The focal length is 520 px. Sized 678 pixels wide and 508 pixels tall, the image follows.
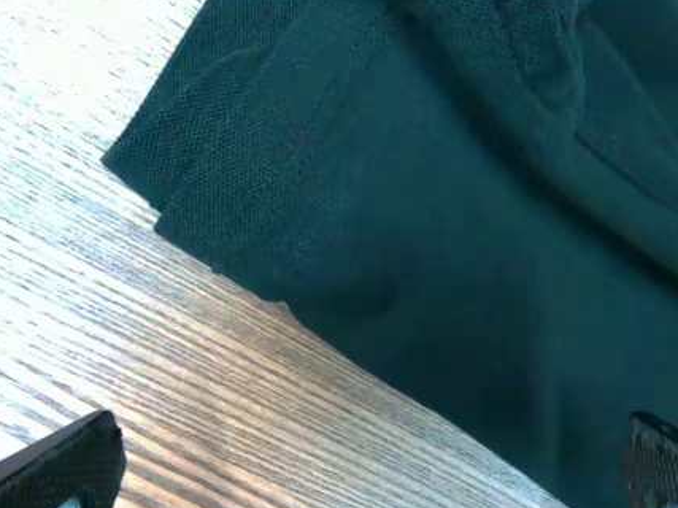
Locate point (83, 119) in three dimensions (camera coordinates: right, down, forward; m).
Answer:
(-0.063, -0.033, 0.132)

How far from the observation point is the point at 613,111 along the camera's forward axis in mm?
148

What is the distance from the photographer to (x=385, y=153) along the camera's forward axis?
0.465 ft

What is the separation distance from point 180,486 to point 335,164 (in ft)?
0.331

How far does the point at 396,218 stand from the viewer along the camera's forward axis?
0.468ft

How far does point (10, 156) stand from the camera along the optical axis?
13.1 cm

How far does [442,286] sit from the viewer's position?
0.148m

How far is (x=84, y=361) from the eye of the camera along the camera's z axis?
0.140 metres

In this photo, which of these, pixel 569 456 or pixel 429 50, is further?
pixel 569 456

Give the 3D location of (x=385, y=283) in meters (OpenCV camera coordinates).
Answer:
(0.013, 0.008, 0.145)

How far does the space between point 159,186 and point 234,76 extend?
0.034 metres

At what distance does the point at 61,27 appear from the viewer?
12.9cm

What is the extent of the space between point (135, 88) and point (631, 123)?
140 millimetres

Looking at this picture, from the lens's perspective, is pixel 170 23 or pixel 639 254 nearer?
pixel 170 23

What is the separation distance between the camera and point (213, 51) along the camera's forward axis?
0.134m

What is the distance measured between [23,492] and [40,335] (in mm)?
75

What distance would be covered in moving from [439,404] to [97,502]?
0.097 m

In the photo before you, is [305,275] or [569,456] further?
[569,456]

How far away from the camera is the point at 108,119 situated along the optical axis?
0.133 meters

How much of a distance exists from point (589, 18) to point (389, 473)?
0.487ft

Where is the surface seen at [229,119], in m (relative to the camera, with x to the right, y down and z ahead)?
(-0.028, -0.035, 0.135)
